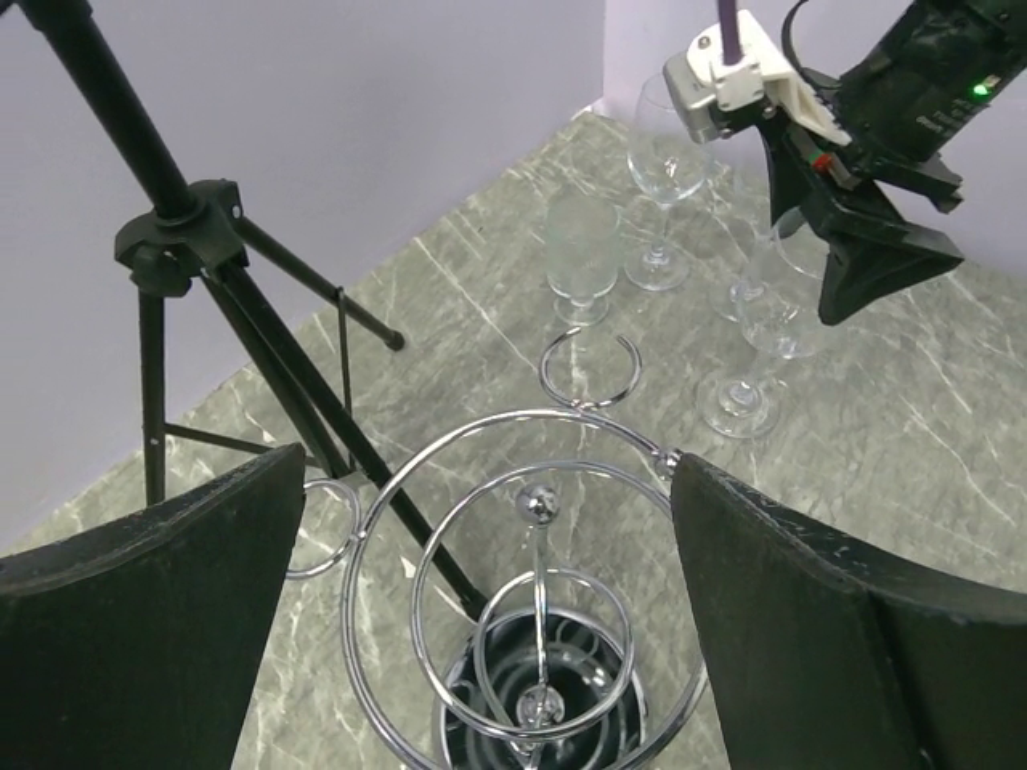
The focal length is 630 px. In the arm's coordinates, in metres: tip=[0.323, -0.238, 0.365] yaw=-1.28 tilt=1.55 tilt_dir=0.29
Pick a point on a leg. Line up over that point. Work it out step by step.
Leg: at (148, 300)
Spot straight below the gripper: (543, 723)
Gap right in the picture ~ -0.194 m
Gap up in the picture ~ 0.158 m
Picture right, in the arm's axes = (cos(yaw), sin(yaw)) = (cos(-1.28), sin(-1.28)) = (0.287, -0.958)
Picture up, in the arm's axes = (-sin(yaw), cos(yaw)) = (0.958, 0.287)
Move = gap right * picture right + gap up * picture up = -0.194 * (0.287, -0.958) + 0.158 * (0.958, 0.287) = (0.096, 0.231) m
Goal = tip + move = (0.323, -0.238) + (0.096, 0.231) = (0.419, -0.007) m
Length of the move = sqrt(0.096**2 + 0.231**2) = 0.250 m
Lined up before the move (within 0.02 m)? 0.250 >= 0.02, so no
